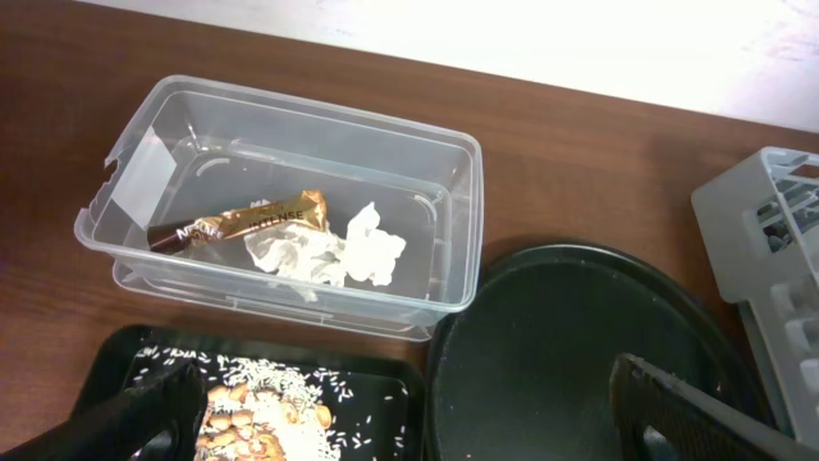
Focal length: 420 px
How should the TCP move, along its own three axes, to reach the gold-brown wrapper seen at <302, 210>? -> 4.1 in to the left / 3.5 in down / 11.9 in forward.
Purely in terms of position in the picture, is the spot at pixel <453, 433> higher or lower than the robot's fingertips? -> Lower.
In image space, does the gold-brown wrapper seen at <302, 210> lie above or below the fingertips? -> Above.
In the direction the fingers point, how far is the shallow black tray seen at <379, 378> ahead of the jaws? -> 8.7 in.
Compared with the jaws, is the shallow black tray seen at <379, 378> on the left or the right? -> Left.
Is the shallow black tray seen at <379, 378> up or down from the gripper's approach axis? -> Down.
